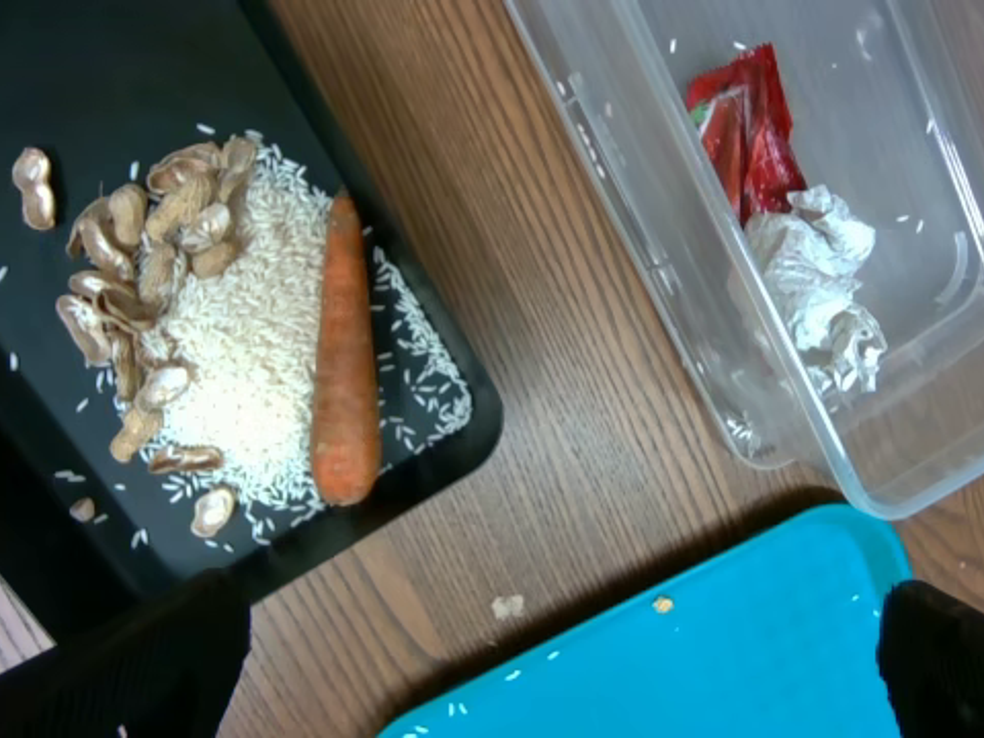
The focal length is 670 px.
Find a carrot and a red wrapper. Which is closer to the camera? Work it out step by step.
Carrot: pixel (347, 437), depth ≈ 26.3 cm
Red wrapper: pixel (734, 93), depth ≈ 29.0 cm
Compare the depths: 26.3 < 29.0
Answer: carrot
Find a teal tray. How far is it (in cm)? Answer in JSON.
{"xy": [743, 665], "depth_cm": 35.3}
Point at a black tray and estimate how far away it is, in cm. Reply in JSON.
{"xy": [87, 80], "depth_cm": 25.4}
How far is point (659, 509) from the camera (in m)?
0.334
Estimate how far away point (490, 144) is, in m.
0.294
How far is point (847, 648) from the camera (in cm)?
36.6
